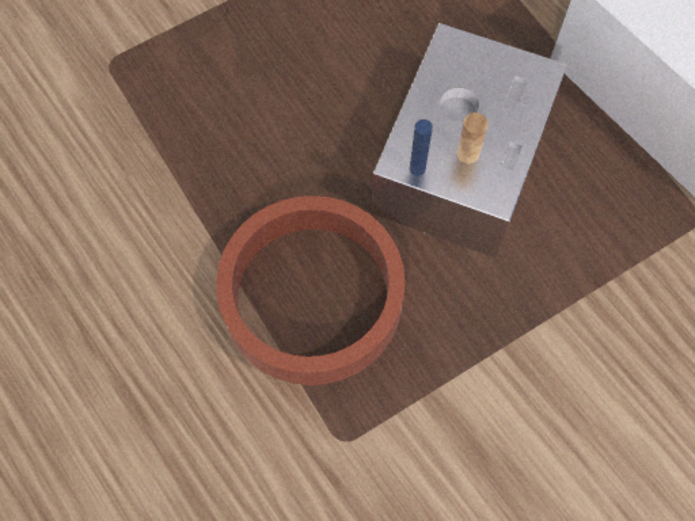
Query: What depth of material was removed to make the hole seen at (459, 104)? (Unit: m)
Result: around 0.009 m
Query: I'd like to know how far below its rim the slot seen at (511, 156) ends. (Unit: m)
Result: around 0.005 m
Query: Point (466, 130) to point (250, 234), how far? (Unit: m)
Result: around 0.117 m
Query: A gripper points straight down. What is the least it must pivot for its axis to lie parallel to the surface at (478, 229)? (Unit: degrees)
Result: around 0 degrees
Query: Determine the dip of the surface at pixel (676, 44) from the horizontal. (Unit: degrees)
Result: around 0 degrees
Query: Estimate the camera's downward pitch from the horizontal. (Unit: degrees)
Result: around 68 degrees
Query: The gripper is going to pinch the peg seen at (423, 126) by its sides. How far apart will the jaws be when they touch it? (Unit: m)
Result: around 0.008 m
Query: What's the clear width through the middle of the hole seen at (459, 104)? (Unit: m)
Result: around 0.019 m
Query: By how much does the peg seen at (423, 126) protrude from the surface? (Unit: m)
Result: around 0.039 m
